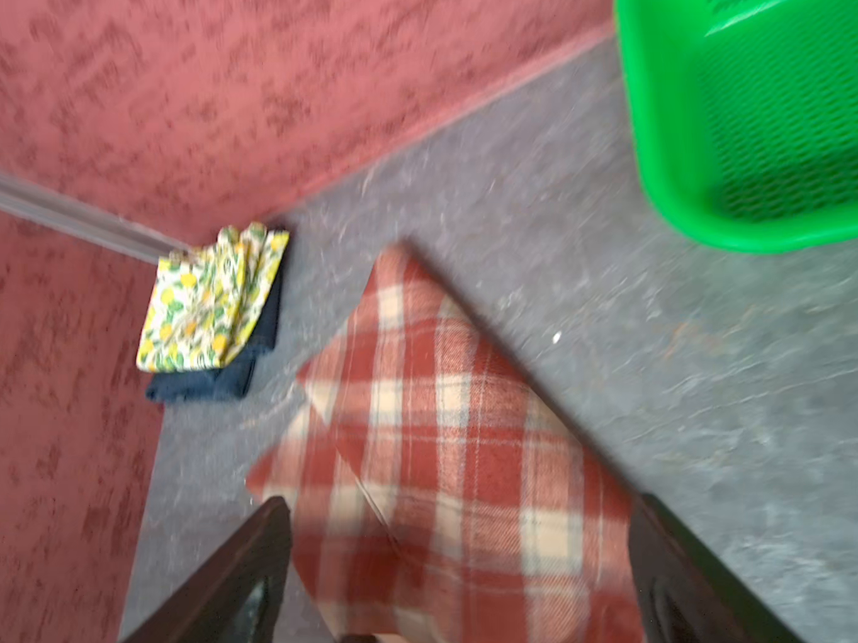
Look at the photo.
The lateral correction needed for the green perforated basket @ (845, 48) is to the right.
The green perforated basket is at a depth of three hundred eleven millimetres.
In the tool frame, the up-or-down offset from the tool line to the green perforated basket is eighty-eight millimetres up.
